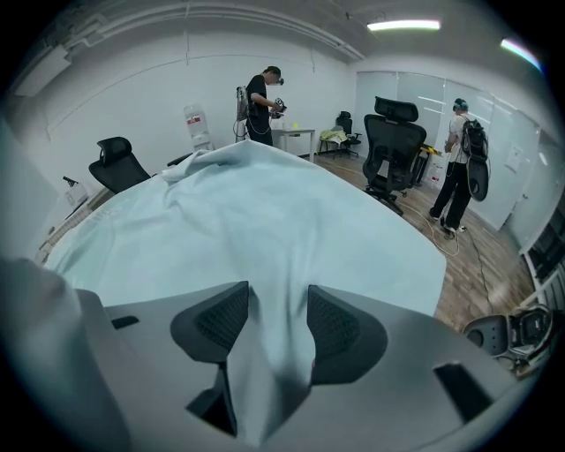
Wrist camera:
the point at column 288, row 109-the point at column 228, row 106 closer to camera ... point at column 228, row 106
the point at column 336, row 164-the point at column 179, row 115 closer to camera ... point at column 179, row 115
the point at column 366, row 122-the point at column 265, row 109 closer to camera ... point at column 366, row 122
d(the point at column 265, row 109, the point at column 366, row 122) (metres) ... 1.1
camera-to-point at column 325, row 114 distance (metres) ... 2.6
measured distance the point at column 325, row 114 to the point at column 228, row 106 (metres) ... 2.3
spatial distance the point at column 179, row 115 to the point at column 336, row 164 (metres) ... 2.9
